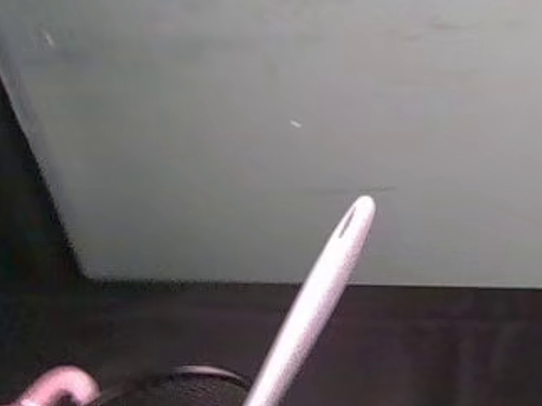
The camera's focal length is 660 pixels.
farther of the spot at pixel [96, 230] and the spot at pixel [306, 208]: The spot at pixel [96, 230]
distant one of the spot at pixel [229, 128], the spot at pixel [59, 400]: The spot at pixel [229, 128]
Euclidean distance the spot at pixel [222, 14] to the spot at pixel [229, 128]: 14.2 centimeters
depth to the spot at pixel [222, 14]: 79.3 centimeters
